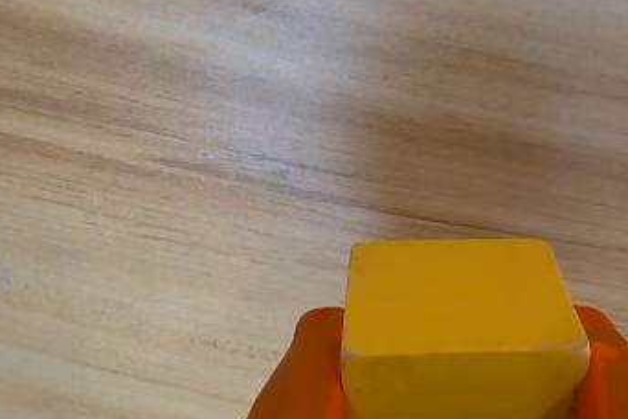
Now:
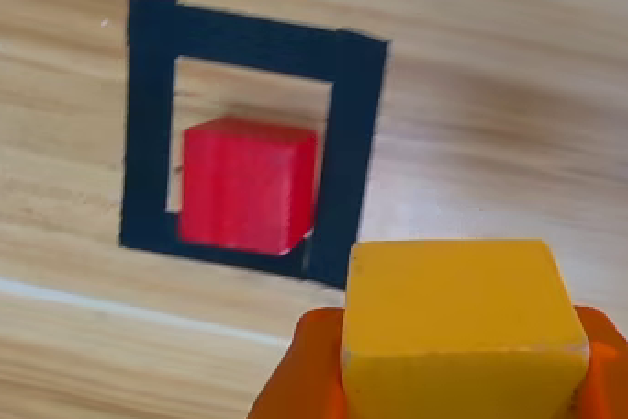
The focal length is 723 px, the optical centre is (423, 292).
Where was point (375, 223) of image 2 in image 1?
out of view
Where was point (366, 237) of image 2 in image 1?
out of view
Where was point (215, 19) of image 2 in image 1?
out of view
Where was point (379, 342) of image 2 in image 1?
moved
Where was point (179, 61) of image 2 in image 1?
out of view
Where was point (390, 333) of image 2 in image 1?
moved
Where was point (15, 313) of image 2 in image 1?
out of view
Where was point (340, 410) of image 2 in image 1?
on the gripper
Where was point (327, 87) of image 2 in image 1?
out of view
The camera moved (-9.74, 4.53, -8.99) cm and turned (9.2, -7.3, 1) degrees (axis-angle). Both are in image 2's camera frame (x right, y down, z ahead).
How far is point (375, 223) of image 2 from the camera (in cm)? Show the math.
Same point in image 1: out of view, so can't triangulate
Depth ~ 29.4 cm
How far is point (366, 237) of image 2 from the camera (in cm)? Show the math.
Same point in image 1: out of view, so can't triangulate
Depth ~ 29.6 cm
